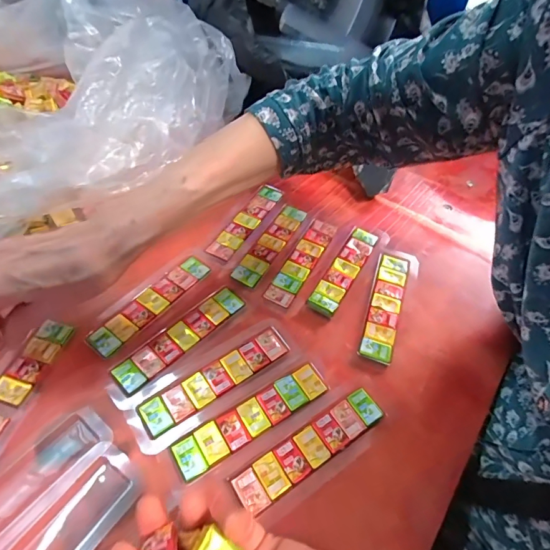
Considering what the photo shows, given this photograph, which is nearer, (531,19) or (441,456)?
(531,19)

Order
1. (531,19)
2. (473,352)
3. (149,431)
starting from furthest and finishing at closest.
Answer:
(473,352) → (149,431) → (531,19)

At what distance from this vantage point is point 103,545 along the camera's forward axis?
0.23 metres

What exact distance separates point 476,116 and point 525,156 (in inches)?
1.62

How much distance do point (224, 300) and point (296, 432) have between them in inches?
5.07

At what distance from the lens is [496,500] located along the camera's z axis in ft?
1.01

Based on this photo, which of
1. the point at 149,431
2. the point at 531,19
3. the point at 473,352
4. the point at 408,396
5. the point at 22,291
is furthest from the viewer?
the point at 473,352

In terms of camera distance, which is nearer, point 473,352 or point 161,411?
point 161,411

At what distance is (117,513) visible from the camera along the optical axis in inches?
9.54

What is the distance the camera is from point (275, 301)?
1.142ft

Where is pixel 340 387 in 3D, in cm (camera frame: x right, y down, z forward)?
(5.2, 8.8, 30.1)

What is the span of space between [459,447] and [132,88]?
0.41m

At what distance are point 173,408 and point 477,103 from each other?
0.960 ft

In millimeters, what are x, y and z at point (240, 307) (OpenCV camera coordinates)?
(-31, 29, 341)

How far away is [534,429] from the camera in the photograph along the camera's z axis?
0.973 feet

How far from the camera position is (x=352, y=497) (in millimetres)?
264

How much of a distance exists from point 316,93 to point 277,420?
252 millimetres

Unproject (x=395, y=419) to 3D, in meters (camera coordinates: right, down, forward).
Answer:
(0.092, 0.110, 0.292)

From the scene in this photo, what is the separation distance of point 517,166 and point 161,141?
31.1cm

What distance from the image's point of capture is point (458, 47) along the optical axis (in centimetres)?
23.8

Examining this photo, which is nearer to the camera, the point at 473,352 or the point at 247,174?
the point at 247,174

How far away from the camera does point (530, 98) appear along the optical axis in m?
0.22

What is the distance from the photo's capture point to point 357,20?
46.2cm
